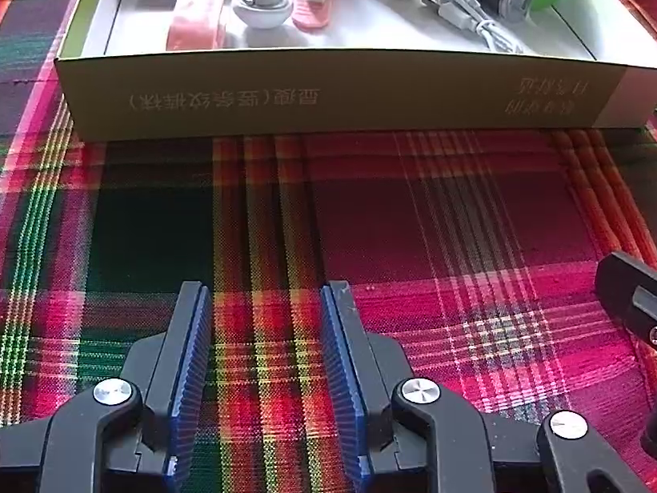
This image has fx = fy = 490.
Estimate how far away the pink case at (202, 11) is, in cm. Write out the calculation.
True size ≈ 1.8 cm
Endpoints: (173, 9), (223, 14)
Size in pixels = √((223 - 173)² + (14 - 9)²) = 50 px
Depth = focal length · true size / size in pixels = 490 · 1.8 / 50 = 17.6 cm
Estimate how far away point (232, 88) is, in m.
0.148
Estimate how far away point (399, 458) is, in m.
0.067
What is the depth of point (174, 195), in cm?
15.2
